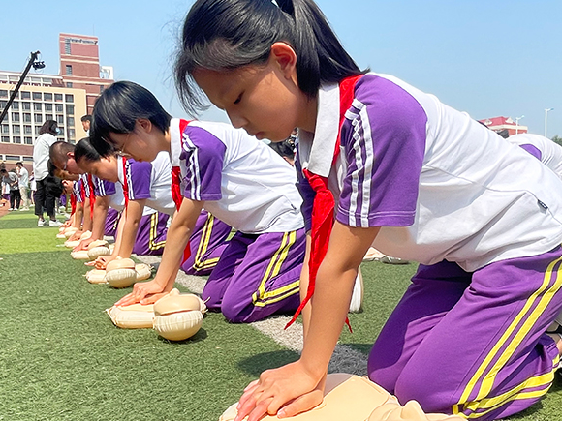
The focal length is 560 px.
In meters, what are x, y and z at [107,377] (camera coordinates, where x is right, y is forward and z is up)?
(-0.63, 2.10, -0.61)

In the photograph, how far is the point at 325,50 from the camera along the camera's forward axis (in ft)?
4.91

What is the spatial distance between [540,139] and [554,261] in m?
2.66

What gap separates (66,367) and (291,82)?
1.48m

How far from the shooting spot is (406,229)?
157 centimetres

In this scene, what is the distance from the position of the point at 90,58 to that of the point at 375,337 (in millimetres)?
87191

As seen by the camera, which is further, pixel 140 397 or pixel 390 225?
pixel 140 397

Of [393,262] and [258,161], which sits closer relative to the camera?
[258,161]

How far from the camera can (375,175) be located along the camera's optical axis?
1.39m

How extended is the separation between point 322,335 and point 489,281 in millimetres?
537

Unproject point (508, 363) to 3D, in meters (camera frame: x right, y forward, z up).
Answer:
(0.68, 1.62, -0.46)

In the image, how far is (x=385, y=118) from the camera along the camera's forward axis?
140cm

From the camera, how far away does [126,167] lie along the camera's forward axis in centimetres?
431

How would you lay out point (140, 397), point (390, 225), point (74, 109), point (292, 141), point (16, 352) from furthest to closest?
1. point (74, 109)
2. point (292, 141)
3. point (16, 352)
4. point (140, 397)
5. point (390, 225)

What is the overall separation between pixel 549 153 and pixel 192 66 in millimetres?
3285

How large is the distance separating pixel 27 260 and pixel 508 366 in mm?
4895

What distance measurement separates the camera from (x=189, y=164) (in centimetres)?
296

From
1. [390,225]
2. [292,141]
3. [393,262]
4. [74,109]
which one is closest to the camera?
[390,225]

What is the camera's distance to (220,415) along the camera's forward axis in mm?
1717

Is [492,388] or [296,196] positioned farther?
[296,196]

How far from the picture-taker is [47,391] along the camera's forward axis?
198cm

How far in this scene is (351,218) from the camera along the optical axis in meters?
1.41

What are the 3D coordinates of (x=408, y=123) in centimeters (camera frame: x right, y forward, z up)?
(32, 141, 22)
